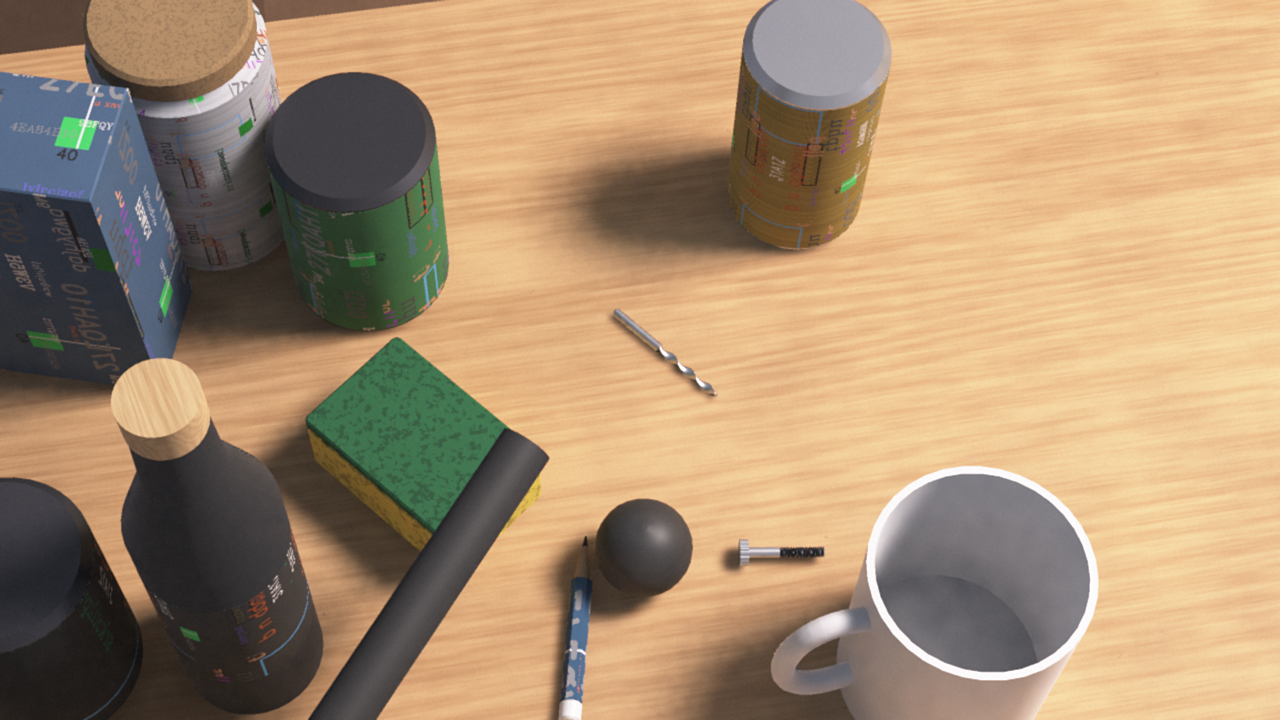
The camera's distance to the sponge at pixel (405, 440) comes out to 88 cm.
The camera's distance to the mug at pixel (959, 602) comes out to 89 cm.
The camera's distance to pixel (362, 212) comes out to 87 cm.
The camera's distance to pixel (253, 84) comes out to 87 cm.
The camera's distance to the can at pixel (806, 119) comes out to 89 cm.
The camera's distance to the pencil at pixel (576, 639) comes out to 88 cm.
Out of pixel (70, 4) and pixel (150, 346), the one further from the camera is pixel (70, 4).
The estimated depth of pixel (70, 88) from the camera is 83 cm.
